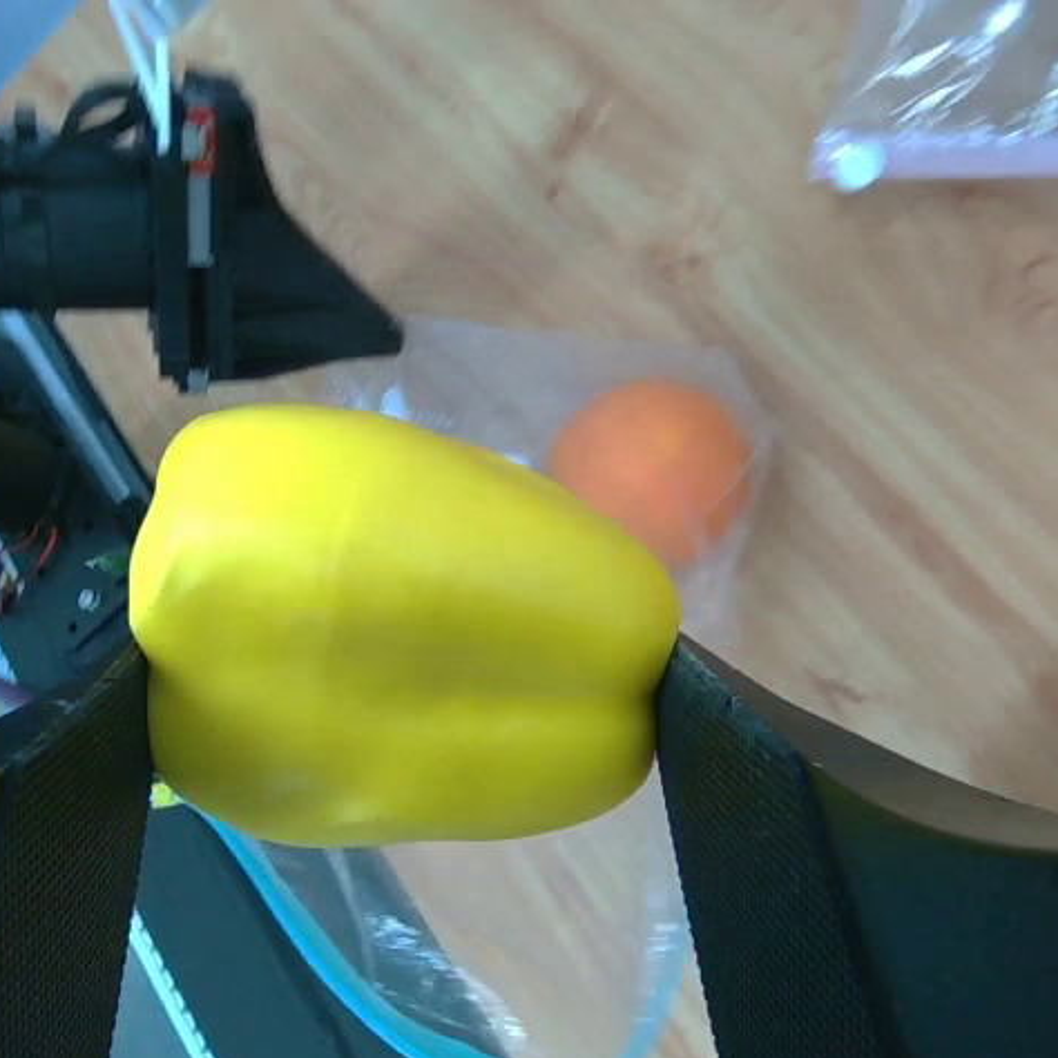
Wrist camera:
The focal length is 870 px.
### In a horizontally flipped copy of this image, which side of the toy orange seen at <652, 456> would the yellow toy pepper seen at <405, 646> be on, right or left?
Right.

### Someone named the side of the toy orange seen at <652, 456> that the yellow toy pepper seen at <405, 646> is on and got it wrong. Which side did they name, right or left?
Right.

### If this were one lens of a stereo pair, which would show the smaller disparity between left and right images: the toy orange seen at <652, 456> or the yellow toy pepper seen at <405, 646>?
The toy orange.

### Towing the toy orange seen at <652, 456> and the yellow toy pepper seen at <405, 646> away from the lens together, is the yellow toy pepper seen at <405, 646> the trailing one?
Yes.

